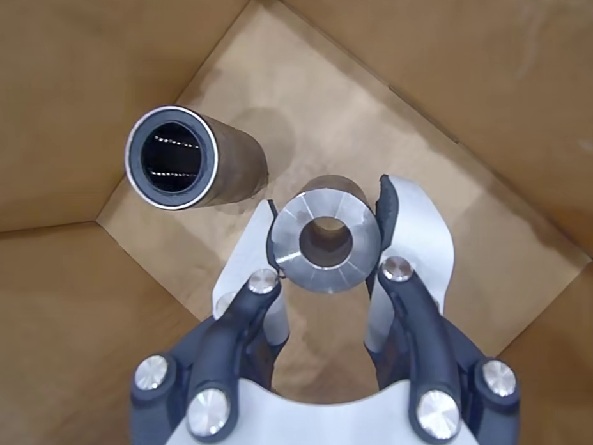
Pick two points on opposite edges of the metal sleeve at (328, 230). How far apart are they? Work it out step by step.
Actual size ≈ 3.6 cm
Opposite edges: (310, 290), (341, 190)
Size in the image = √((341 − 310)² + (290 − 190)²) = 105 px
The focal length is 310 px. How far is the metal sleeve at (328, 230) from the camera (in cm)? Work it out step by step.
Depth = focal length × actual size ÷ size in the image = 310 × 3.6 ÷ 105 = 10.6 cm
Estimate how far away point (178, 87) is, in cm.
21.1
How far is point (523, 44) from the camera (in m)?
0.081
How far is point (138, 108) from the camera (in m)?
0.195
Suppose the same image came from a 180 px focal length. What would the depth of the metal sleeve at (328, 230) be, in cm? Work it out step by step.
Depth = focal length × actual size ÷ size in the image = 180 × 3.6 ÷ 105 = 6.2 cm
